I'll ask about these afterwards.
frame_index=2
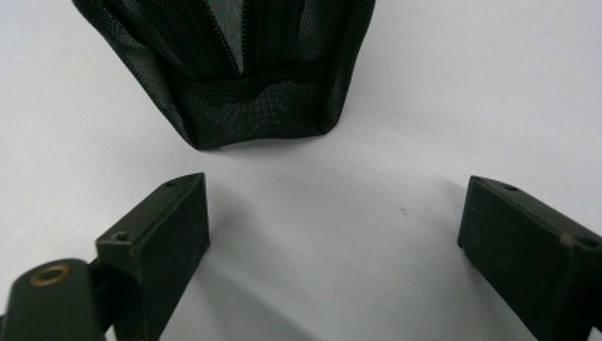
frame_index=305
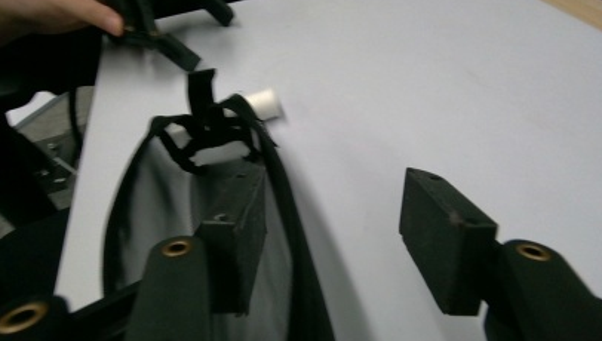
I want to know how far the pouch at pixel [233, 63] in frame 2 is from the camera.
8.0 cm
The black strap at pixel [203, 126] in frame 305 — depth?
21.7 cm
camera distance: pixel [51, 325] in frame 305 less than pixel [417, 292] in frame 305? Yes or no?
Yes
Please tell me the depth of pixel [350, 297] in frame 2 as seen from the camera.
9.4 cm
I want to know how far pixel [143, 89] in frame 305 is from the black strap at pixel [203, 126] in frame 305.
15.4 cm
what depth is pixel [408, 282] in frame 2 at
9.6 cm
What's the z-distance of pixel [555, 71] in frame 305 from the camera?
28.1 cm
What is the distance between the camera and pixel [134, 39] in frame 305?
30.4 cm
